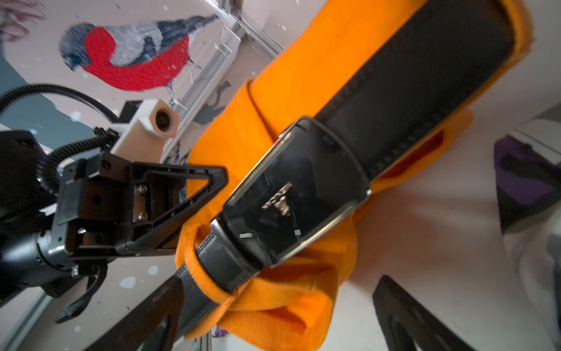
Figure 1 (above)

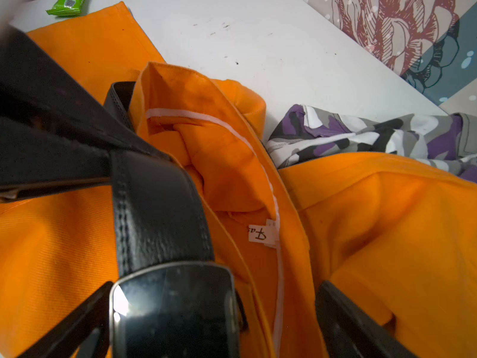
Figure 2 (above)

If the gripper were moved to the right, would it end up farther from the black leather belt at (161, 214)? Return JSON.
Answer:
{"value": true}
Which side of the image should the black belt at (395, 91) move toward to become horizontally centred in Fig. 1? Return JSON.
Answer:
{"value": "left"}
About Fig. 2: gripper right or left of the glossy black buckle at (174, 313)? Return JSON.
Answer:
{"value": "right"}
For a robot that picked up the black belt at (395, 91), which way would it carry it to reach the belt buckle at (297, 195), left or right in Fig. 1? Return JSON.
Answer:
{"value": "left"}
